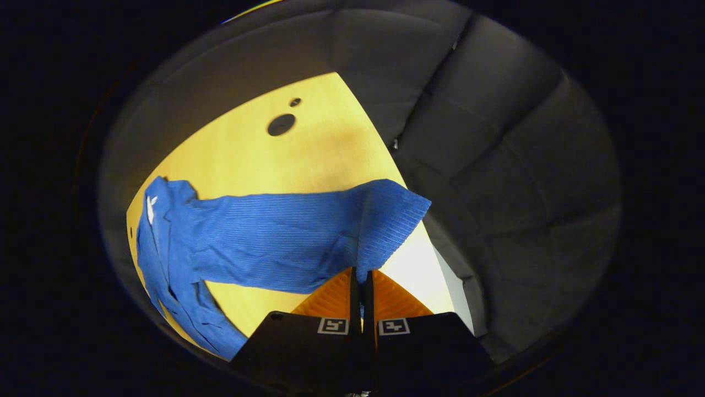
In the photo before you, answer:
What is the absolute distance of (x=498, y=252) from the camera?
0.517m

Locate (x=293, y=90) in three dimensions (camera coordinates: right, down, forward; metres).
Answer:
(-0.109, -0.231, 0.243)

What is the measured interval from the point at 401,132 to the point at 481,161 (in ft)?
0.996

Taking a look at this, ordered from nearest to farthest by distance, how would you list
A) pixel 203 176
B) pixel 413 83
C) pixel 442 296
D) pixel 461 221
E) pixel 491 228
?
1. pixel 442 296
2. pixel 203 176
3. pixel 413 83
4. pixel 491 228
5. pixel 461 221

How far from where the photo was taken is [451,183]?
2.004ft

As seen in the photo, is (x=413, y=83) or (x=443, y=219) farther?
(x=443, y=219)

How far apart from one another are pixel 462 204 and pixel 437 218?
18.5 cm

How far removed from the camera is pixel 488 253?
57.4cm

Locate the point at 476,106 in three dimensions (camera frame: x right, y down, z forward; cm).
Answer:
(30.9, -27.7, 29.8)

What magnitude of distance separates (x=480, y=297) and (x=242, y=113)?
1285 mm

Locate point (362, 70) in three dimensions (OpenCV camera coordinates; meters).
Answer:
(0.018, -0.301, 0.257)

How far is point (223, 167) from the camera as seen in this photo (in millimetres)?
215

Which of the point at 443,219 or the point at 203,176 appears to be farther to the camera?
the point at 443,219

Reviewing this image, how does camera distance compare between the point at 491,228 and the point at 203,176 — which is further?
the point at 491,228

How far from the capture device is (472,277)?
712 millimetres

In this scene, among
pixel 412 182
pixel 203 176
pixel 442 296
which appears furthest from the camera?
pixel 412 182

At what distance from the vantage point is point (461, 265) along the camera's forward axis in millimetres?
767

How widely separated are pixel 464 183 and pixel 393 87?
0.450 metres

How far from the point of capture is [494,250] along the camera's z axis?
0.536m

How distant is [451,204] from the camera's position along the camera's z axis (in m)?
0.654

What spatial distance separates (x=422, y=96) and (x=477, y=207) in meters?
0.481

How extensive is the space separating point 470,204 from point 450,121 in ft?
1.207

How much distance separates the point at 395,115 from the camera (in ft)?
1.515
